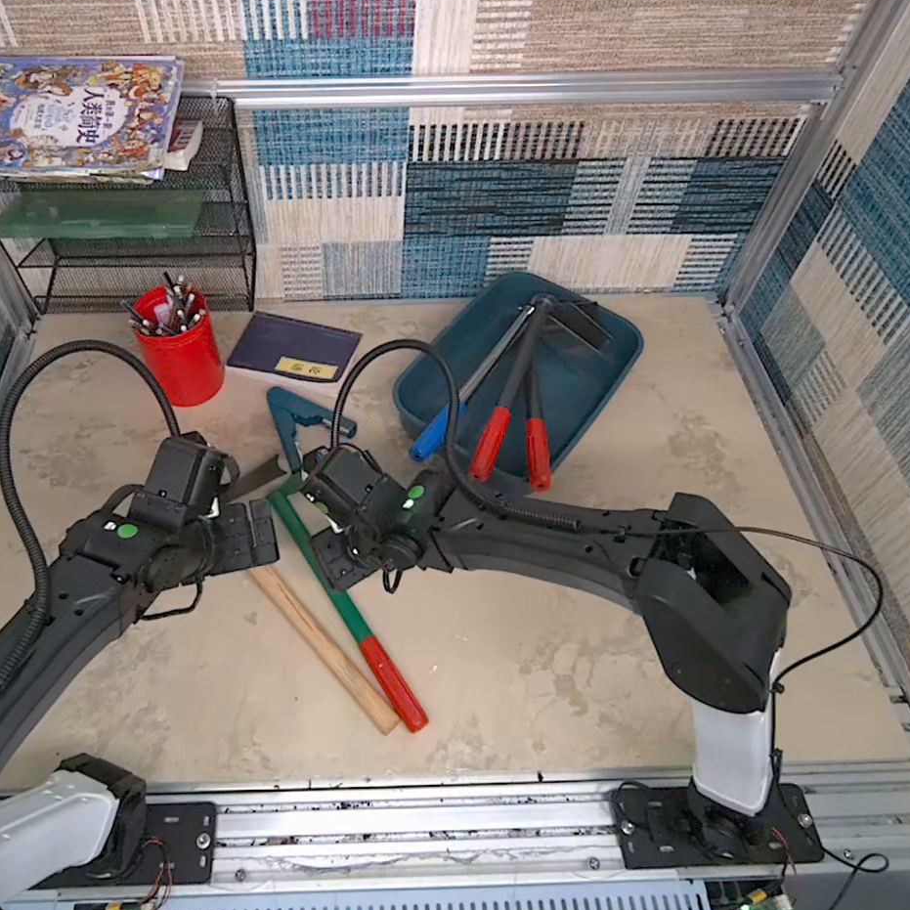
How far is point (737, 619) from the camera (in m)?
0.51
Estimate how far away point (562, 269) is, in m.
1.24
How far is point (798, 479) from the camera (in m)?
1.05
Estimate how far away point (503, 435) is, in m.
0.96
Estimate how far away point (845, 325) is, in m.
1.01
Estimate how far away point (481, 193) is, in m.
1.12
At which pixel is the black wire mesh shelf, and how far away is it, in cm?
(223, 234), 97.7 cm
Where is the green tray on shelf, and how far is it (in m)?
(186, 208), 1.037 m
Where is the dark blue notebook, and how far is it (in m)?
(279, 353), 1.158 m
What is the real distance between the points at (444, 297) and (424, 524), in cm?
71.1
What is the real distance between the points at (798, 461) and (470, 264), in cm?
57.0
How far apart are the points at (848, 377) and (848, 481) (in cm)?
14.1
